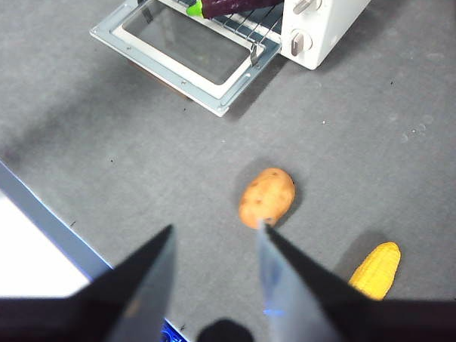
Operator: In the wrist cam view, is the yellow corn cob at (373,277) up or down from where the gripper points, and by how much? Measure in millimetres. Format: JSON Count up as positive.
Robot: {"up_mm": -198}
Operator: How far left or right of the fingertips is the yellow corn cob at (373,277)? Measure in millimetres. Format: JSON Use signs: + is right.
Robot: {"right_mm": 182}
Operator: how far left or right do the fingers have to go to be in line with the potato at (269,197)
Measure in millimetres. Format: JSON Positive means right.
Robot: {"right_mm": 63}
Operator: Is the gripper going to be short of the yellow corn cob at (373,277) even after moving 100 mm in the direction it points? Format: JSON
Robot: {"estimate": true}
Operator: Please estimate how far the potato at (269,197) lies ahead of the gripper tips along its pointing axis. Measure in millimetres. Format: JSON
Robot: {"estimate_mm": 277}
